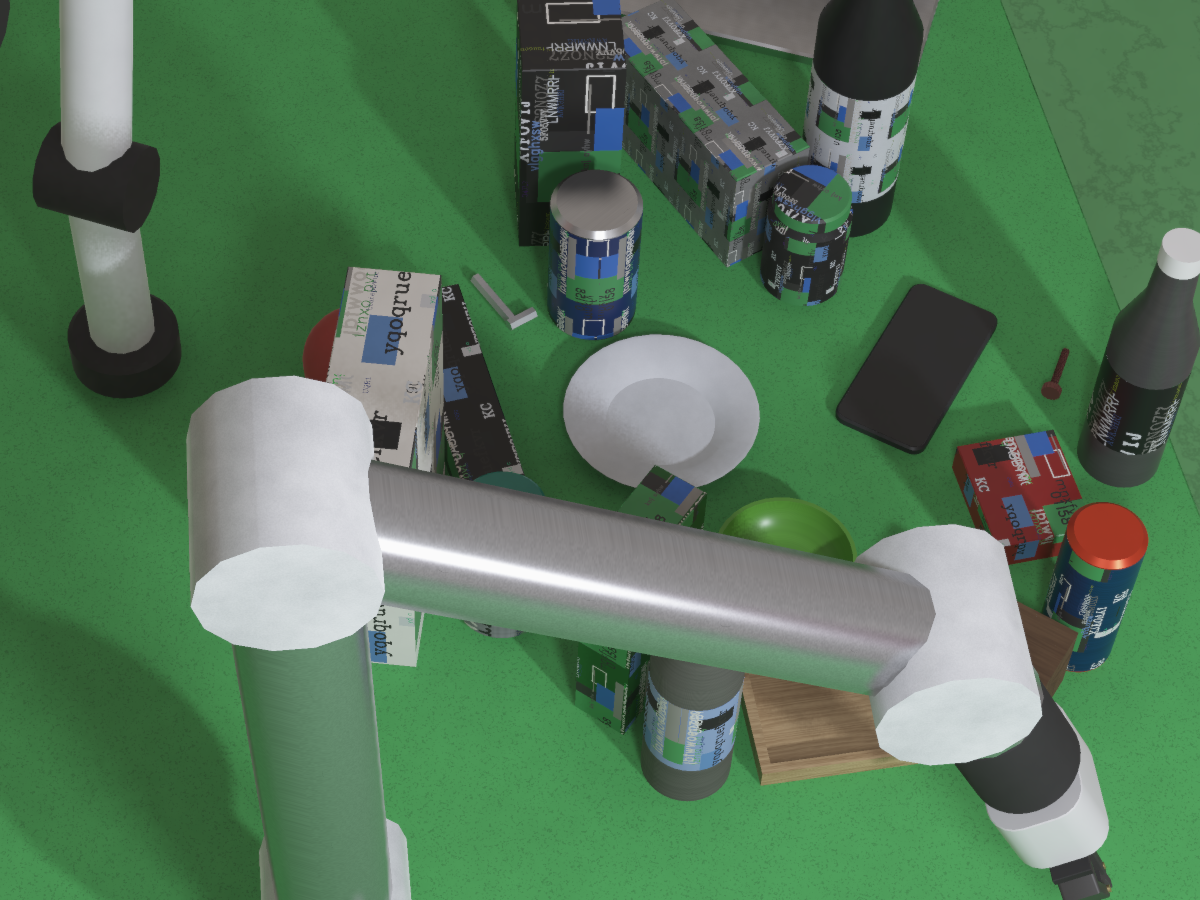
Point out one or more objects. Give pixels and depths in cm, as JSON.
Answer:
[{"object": "can", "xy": [594, 254], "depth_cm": 192.5}, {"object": "box", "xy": [1019, 492], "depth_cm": 190.7}]

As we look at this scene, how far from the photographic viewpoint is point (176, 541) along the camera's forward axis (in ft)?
6.20

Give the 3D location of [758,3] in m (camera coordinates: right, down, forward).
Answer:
(0.129, -0.362, 2.207)

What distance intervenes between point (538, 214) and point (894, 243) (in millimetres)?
275

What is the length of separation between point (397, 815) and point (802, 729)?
0.904ft

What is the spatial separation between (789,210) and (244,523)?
82.7 centimetres

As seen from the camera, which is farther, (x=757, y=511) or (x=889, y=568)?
(x=757, y=511)

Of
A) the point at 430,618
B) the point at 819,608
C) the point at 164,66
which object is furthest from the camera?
the point at 164,66

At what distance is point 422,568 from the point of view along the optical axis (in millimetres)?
1269

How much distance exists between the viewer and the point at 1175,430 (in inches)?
119.51

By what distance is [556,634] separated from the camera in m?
1.32

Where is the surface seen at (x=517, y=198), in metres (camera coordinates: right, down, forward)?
(-0.062, -0.190, 2.054)

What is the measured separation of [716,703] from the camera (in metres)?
1.69

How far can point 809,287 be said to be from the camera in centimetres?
201.1

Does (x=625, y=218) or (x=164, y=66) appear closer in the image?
(x=625, y=218)

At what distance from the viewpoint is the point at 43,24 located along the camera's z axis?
7.154 ft

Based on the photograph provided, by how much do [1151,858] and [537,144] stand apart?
2.177 feet

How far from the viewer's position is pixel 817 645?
1.37 meters
